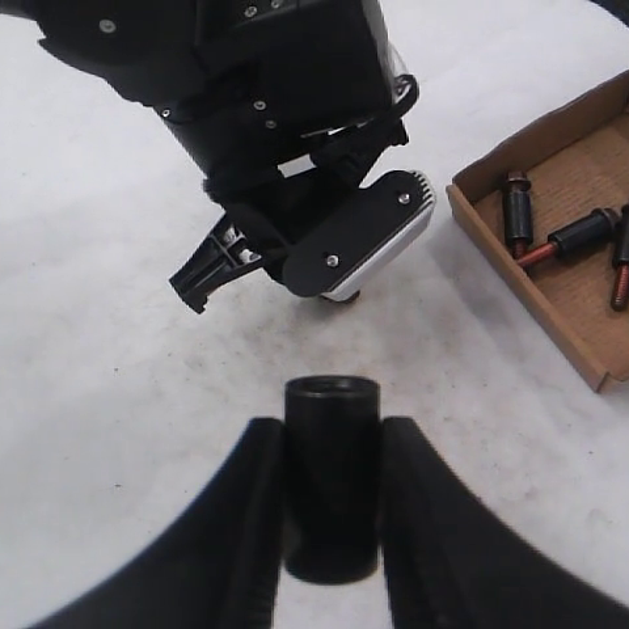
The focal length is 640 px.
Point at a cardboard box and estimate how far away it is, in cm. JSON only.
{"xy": [527, 303], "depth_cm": 39.7}
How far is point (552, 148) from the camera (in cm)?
44.2
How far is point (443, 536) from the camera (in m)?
0.08
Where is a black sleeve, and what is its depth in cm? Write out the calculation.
Pixel: (332, 492)
Edge pixels: (332, 375), (332, 585)
Size in pixels = 585 - 375 = 210 px
True size ≈ 3.5 cm
Depth = focal length * true size / size in pixels = 640 * 3.5 / 210 = 10.7 cm
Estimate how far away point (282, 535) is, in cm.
10.8
